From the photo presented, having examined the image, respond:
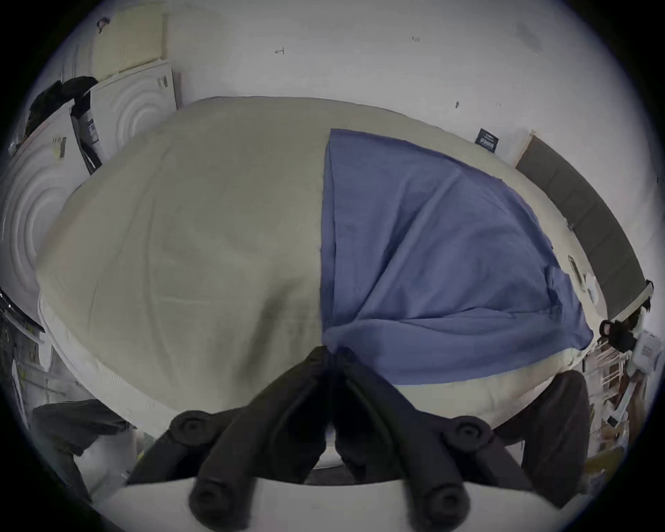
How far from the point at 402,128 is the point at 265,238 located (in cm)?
63.9

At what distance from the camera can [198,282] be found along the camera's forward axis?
15.1 centimetres

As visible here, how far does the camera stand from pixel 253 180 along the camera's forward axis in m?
0.236

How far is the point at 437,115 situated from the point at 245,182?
3.783 feet

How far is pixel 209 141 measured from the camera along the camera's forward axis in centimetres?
30.6

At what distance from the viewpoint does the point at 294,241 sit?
0.622 feet

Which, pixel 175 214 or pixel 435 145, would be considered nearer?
pixel 175 214

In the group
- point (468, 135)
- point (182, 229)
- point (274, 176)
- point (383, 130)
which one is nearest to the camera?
point (182, 229)

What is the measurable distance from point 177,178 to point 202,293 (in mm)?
228

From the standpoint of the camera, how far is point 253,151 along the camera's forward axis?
28.5 centimetres

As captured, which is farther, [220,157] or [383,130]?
[383,130]

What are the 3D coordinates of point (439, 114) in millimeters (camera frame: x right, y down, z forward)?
(594, -853, 773)

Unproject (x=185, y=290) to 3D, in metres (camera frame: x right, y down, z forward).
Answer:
(-0.134, 0.021, 0.145)

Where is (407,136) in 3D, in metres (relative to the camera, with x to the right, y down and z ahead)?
(0.221, -0.386, 0.475)

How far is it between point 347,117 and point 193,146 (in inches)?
17.88

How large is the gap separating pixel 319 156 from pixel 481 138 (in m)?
1.258

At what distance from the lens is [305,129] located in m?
0.368

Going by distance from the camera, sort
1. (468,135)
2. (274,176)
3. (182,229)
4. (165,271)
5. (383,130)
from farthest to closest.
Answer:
1. (468,135)
2. (383,130)
3. (274,176)
4. (182,229)
5. (165,271)

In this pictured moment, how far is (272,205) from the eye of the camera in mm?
213

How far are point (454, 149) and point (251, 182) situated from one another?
70.3 cm

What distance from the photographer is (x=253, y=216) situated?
20.0 centimetres

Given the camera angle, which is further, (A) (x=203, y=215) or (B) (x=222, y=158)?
(B) (x=222, y=158)

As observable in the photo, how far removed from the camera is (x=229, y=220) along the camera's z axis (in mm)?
193
